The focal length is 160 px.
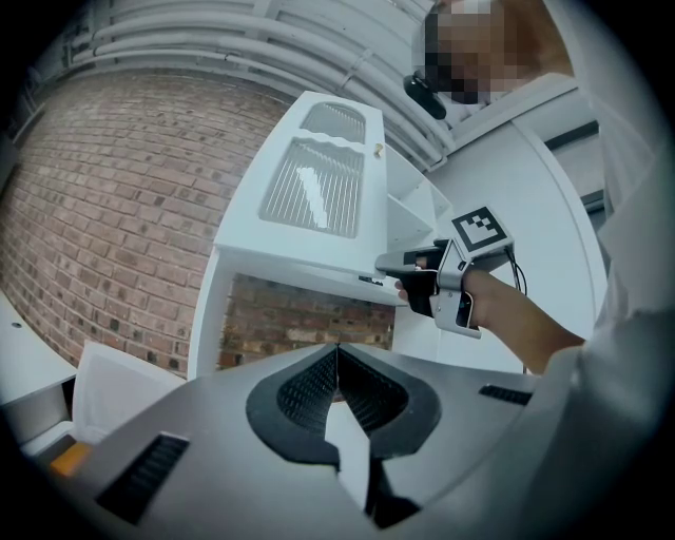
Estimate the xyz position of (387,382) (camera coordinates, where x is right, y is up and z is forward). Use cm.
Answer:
(2.4, -5.4, 6.4)

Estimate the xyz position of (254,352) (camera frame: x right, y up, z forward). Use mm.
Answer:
(-285, -299, 483)

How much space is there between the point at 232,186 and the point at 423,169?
1678 millimetres

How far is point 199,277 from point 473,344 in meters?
1.20

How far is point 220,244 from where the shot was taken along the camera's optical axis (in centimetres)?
22.6

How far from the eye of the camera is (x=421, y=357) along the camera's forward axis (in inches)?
21.38

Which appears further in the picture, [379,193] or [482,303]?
[379,193]

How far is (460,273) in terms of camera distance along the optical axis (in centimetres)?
15.0

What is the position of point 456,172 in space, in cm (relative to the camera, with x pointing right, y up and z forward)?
(109.7, 87.2, 112.9)

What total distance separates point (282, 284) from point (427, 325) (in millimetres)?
589

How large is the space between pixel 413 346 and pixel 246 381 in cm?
70.1

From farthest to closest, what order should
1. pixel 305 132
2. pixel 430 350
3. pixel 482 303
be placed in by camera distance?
pixel 430 350 → pixel 305 132 → pixel 482 303

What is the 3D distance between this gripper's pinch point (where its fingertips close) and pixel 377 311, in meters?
0.73

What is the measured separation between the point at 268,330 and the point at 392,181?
2.993 feet

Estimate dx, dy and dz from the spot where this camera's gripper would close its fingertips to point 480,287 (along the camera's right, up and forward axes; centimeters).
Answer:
(16.5, 2.9, 4.3)

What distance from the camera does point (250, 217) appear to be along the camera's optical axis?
0.25 m

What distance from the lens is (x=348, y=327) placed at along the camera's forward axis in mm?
688

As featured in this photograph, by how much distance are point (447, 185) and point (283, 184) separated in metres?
1.55

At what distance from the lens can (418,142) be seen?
100.6cm

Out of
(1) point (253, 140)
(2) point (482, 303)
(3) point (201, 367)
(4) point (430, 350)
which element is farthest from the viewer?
(1) point (253, 140)

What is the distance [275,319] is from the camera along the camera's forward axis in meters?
0.54

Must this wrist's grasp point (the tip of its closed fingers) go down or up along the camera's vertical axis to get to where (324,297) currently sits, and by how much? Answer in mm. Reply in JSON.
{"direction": "down", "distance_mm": 74}

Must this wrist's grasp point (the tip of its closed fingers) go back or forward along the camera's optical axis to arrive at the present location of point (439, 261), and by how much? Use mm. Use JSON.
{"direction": "forward", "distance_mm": 79}

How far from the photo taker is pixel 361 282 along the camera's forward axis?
1.238 ft

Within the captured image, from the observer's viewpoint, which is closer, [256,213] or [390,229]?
[256,213]

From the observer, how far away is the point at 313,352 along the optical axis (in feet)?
0.30

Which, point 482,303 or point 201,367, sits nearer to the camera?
point 482,303
